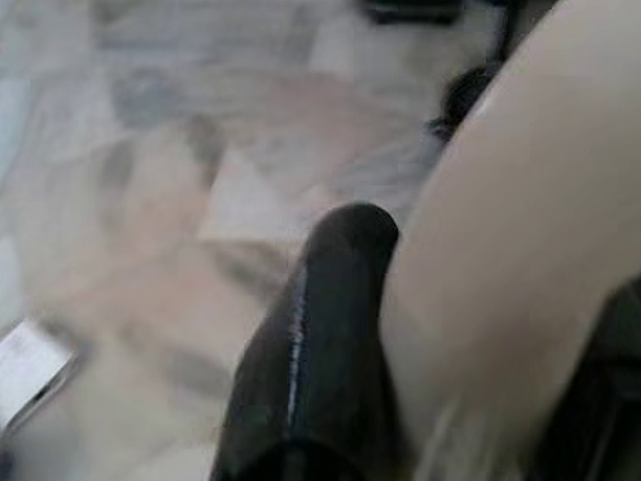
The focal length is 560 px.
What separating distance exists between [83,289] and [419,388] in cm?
97.5

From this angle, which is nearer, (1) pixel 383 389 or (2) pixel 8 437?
(1) pixel 383 389

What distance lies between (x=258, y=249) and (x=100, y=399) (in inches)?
13.24

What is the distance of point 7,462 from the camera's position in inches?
32.16

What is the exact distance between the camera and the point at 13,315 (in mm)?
927

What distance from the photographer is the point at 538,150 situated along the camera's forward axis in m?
0.070

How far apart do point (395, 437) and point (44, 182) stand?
45.76 inches

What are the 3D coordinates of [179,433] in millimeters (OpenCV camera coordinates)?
(-201, 276, 825)

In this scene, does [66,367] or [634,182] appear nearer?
[634,182]

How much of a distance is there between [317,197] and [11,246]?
54.1cm

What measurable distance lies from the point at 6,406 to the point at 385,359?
0.909 meters

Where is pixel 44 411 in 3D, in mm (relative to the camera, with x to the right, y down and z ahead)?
(-400, 248, 847)

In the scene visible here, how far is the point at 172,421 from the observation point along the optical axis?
83.3cm

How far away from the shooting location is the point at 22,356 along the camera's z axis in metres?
0.856

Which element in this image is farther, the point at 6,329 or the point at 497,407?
the point at 6,329

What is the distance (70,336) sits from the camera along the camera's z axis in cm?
90.3

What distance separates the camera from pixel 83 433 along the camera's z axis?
0.831 meters

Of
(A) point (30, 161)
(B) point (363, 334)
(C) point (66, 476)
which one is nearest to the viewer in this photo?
(B) point (363, 334)

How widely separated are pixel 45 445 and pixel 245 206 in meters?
0.486

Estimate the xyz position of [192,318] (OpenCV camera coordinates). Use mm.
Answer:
(-202, 123, 913)

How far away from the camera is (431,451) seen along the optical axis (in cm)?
6.4

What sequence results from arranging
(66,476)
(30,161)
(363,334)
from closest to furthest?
(363,334) → (66,476) → (30,161)

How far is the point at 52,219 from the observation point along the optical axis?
3.392 ft
